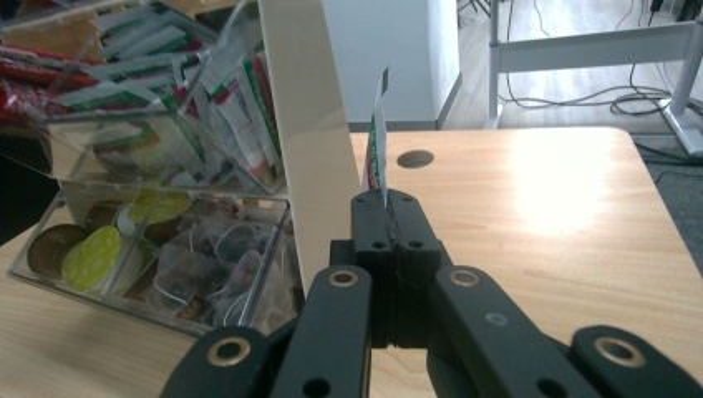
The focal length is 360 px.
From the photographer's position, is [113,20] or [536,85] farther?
[536,85]

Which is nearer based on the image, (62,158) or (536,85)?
(62,158)

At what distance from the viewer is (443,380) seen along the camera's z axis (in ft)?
0.22

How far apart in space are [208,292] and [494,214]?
0.27 m

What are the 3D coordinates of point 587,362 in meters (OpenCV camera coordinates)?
(0.034, 0.023, 0.051)

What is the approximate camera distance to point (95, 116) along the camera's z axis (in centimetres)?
18.7

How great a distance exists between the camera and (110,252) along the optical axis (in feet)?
0.89

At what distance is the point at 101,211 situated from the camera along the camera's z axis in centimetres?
34.2

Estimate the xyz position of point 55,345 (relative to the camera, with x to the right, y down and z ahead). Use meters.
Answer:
(-0.276, 0.138, 0.335)

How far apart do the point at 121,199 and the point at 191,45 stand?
19.0cm

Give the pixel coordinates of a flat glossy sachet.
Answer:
[378, 141]

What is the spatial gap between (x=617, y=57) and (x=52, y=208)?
78.09 inches

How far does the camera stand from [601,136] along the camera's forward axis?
442mm

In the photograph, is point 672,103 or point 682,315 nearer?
point 682,315

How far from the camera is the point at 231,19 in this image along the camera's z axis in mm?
180

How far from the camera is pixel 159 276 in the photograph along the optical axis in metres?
0.26

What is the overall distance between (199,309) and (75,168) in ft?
0.53

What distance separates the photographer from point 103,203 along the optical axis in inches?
13.65
